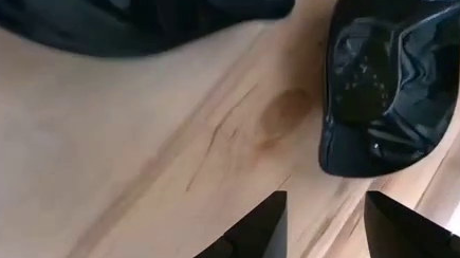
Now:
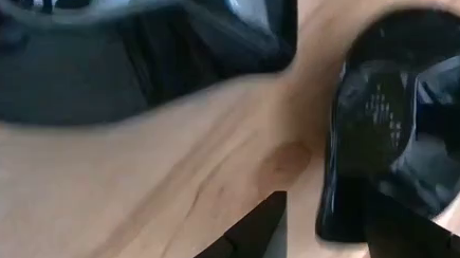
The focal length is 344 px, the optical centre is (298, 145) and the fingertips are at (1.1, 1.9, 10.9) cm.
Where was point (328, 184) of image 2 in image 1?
[327, 128]
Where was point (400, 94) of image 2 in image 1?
[385, 47]
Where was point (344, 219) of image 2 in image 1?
[342, 158]
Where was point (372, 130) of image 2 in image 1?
[363, 82]
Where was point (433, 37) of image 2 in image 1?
out of view
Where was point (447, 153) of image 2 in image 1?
[431, 100]
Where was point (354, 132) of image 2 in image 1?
[347, 83]
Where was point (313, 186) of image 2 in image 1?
[314, 130]
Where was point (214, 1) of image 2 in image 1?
out of view
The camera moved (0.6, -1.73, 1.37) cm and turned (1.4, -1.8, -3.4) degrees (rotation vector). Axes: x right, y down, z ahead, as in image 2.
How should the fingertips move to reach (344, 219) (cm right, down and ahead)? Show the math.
Match in image 1: (342, 158)
Lens distortion: small
Corrected for the turn = (342, 158) rotated by (-1.4, 1.8, 3.4) degrees = (352, 169)
Disparity in y = 169 − 219 = -50 px
Pixels from centre = 169 − 145 = 24 px
Depth = (focal length × move down − pixels from centre × move ahead) ÷ disparity = (344 × (-1.73) − 24 × 1.37) ÷ (-50) = (-595.12 − 32.88) ÷ (-50) = -628 ÷ (-50) = 12.6 cm
Right of the camera = (x − centre x) × depth ÷ focal length = (344 − 298) × 12.6 ÷ 344 = 1.7 cm
Down from the camera = (y − centre y) × depth ÷ focal length = (219 − 145) × 12.6 ÷ 344 = 2.7 cm
Offset = (right, down, depth) − fingertips = (1.7, 2.7, 12.6) − (1.1, 1.9, 10.9) = (0.6, 0.8, 1.7) cm
Between the fingers? maybe
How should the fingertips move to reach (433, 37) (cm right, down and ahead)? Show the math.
Match in image 1: out of view, so can't triangulate
Depth by eye ≈ 12.4 cm
Right of the camera = (x − centre x) × depth ÷ focal length = (433 − 298) × 12.4 ÷ 344 = 4.9 cm
Down from the camera = (y − centre y) × depth ÷ focal length = (37 − 145) × 12.4 ÷ 344 = -3.9 cm
Offset = (right, down, depth) − fingertips = (4.9, -3.9, 12.4) − (1.1, 1.9, 10.9) = (3.8, -5.8, 1.5) cm
Between the fingers? no
